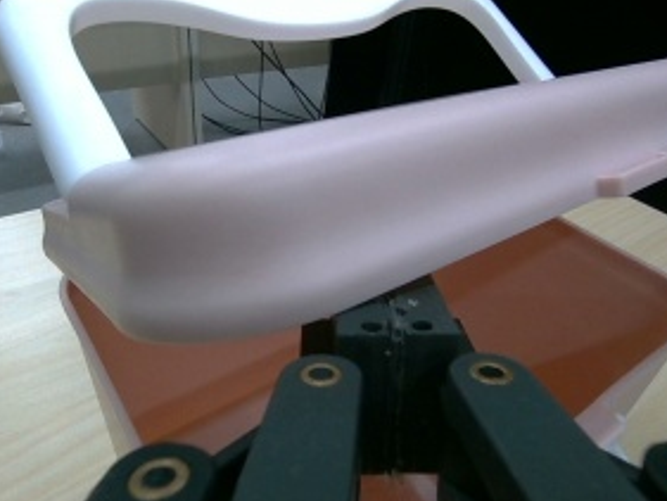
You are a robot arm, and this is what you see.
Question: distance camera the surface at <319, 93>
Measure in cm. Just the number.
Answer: 191.3

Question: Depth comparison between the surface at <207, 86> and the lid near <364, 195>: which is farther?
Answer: surface at <207, 86>

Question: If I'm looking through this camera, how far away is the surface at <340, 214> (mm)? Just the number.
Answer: 81

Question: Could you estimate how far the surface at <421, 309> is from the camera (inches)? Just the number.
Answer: 3.4

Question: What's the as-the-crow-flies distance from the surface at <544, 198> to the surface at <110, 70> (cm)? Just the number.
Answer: 161.1

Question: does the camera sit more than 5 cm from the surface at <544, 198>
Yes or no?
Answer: Yes.

